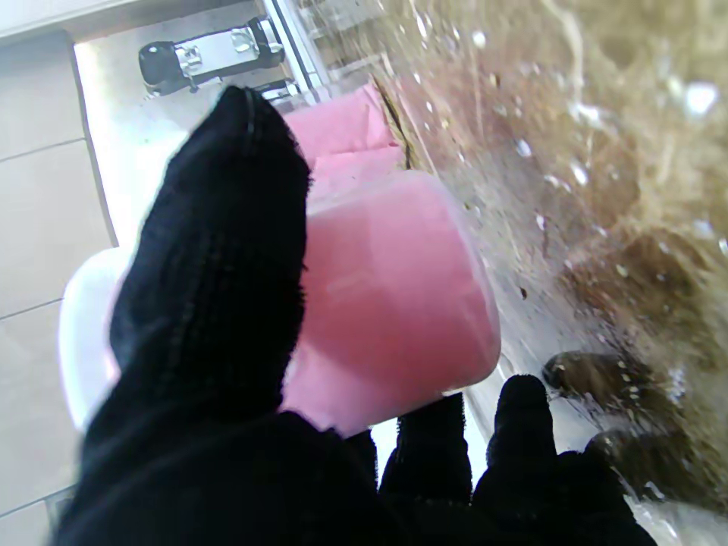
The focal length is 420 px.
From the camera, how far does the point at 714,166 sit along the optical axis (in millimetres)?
57

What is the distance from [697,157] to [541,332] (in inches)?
3.80

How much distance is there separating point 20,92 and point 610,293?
0.881 metres

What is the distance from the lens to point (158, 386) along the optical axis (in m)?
0.057

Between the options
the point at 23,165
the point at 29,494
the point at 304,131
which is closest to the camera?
the point at 304,131

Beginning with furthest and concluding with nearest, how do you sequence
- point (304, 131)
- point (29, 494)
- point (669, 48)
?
point (29, 494), point (304, 131), point (669, 48)

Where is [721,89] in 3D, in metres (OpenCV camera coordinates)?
(0.048, -0.025, 0.051)

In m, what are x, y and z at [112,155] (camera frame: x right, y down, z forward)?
(-0.377, -0.178, 0.664)

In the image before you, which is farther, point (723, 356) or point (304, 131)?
point (304, 131)

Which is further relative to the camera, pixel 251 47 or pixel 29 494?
pixel 251 47

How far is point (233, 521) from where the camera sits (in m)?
0.049

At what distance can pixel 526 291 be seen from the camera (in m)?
0.144

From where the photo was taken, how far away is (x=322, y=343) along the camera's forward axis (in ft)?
0.302

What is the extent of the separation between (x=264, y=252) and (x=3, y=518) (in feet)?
2.262

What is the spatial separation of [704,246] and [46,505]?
71.2cm

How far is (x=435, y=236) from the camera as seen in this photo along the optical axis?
9.4 centimetres

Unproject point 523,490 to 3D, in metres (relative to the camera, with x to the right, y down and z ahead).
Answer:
(0.038, 0.052, 0.094)

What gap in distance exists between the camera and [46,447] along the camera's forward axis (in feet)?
1.813

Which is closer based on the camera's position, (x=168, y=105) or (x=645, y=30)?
(x=645, y=30)

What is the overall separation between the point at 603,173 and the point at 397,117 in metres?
0.158

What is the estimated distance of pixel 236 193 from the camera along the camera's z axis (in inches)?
2.64

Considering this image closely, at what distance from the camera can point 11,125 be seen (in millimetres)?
672

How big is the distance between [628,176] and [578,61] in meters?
0.024
